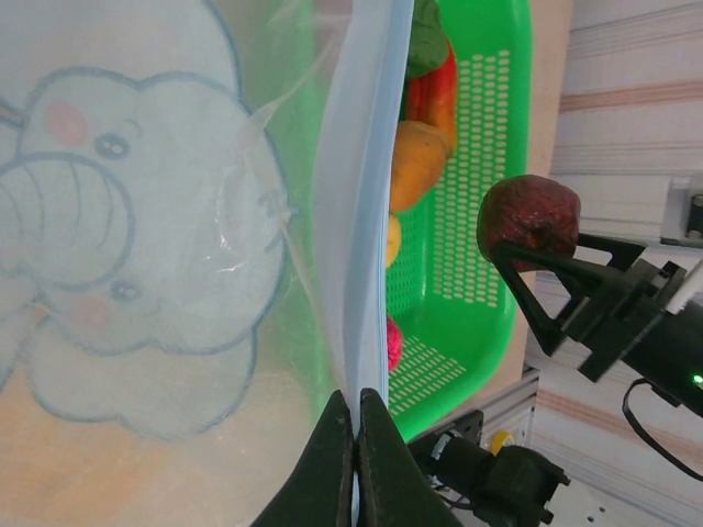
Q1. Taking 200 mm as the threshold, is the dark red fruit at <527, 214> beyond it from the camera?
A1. Yes.

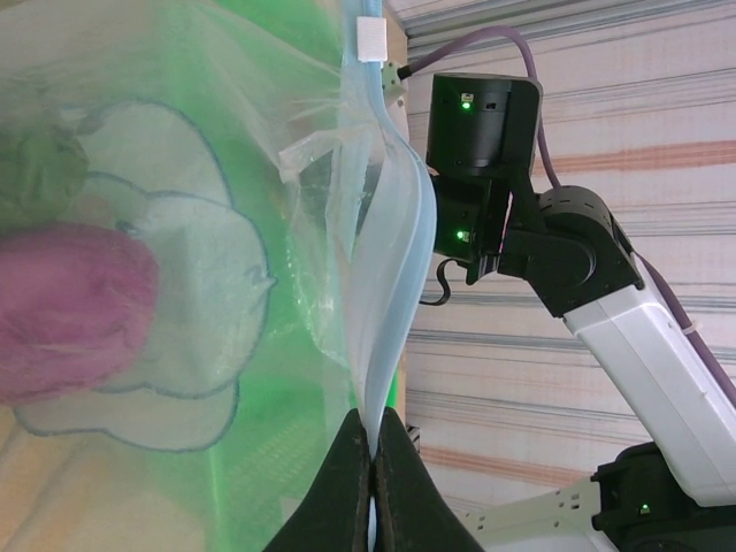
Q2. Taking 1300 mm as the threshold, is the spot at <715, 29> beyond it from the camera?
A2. No.

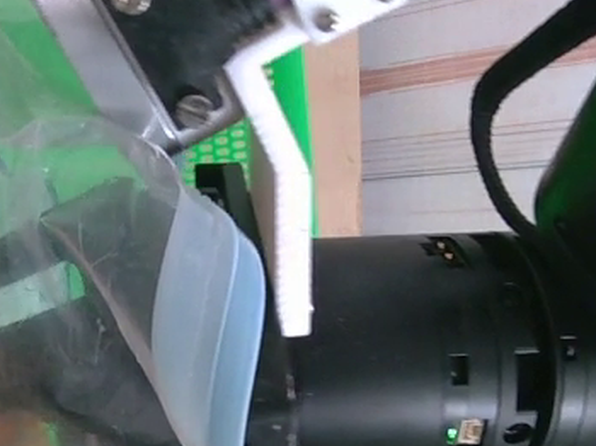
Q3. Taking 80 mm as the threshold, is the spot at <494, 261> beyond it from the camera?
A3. Yes.

